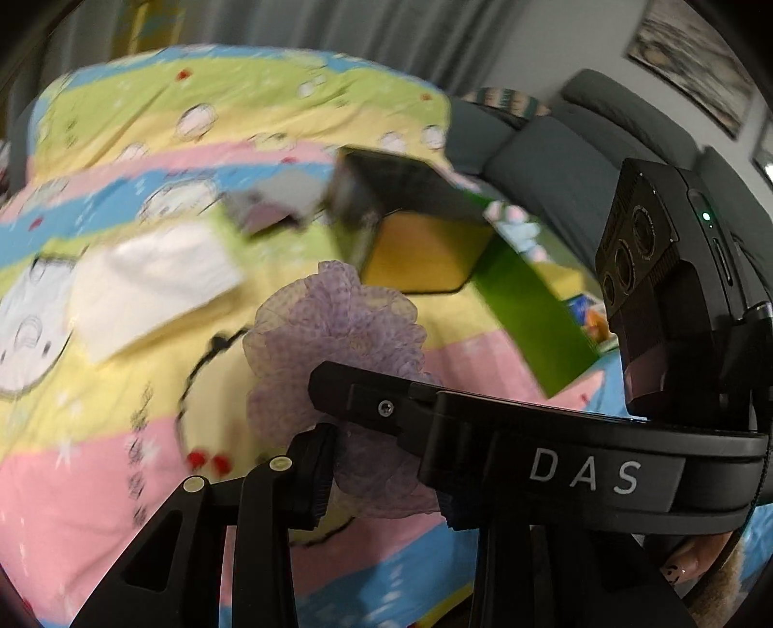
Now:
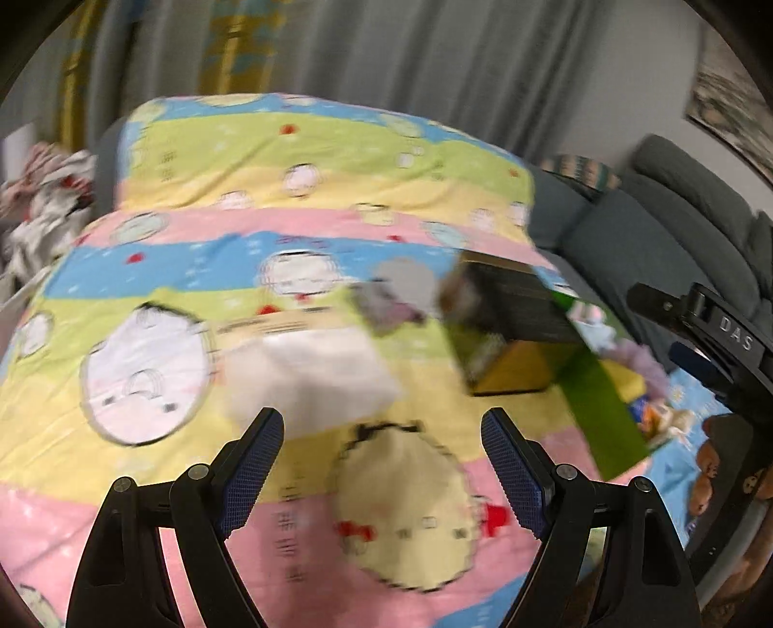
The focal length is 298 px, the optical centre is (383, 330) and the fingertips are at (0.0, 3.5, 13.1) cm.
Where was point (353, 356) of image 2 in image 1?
[196, 246]
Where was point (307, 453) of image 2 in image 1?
[158, 372]
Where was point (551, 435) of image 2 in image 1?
[470, 340]
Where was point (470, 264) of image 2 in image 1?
[347, 155]
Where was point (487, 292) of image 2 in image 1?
[361, 173]
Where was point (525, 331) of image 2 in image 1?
[406, 203]
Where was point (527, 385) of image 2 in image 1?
[434, 284]
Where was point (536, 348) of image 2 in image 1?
[426, 226]
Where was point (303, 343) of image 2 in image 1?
[147, 244]
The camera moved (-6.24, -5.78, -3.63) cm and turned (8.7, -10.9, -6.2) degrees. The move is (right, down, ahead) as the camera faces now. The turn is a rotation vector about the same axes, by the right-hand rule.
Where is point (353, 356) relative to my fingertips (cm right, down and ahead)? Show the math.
In image 1: (196, 246)
Lens distortion: too large to triangulate
Depth by eye: about 22.4 cm
Right of the camera = (x - centre x) * depth / focal length = (353 - 383) * 22.4 / 298 = -2.3 cm
Down from the camera = (y - centre y) * depth / focal length = (356 - 330) * 22.4 / 298 = 2.0 cm
Offset = (right, down, depth) - fingertips = (-2.3, 2.0, 22.4) - (0.0, 3.5, 13.1) = (-2.3, -1.5, 9.3) cm
Between the fingers? no
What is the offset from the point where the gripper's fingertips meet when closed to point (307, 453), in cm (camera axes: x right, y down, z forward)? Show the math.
In image 1: (158, 372)
Lens distortion: too large to triangulate
Depth by eye: about 21.3 cm
Right of the camera: about -5.9 cm
Down from the camera: about 9.6 cm
Offset = (right, down, depth) - fingertips = (-5.9, 9.6, 21.3) - (0.0, 3.5, 13.1) = (-5.9, 6.1, 8.2) cm
Between the fingers? no
